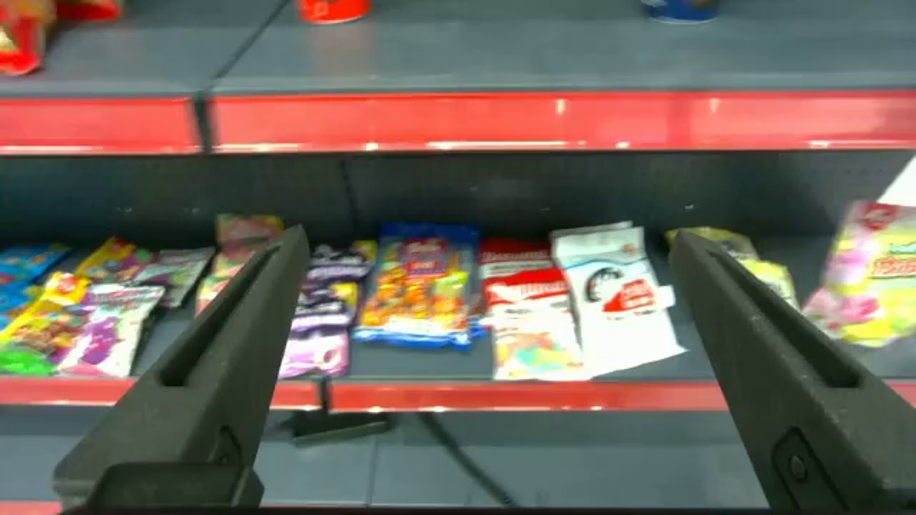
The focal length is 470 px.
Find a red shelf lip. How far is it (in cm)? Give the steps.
Position in the image: (501, 120)
Edges: (564, 91), (564, 149)
Span in pixels = 149 − 91 = 58 px
Real span ≈ 4.0 cm
Distance = focal length × real span / span in pixels = 470 × 4.0 / 58 = 32.4 cm
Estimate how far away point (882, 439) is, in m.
0.07
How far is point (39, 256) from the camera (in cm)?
79.7
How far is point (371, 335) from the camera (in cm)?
65.1
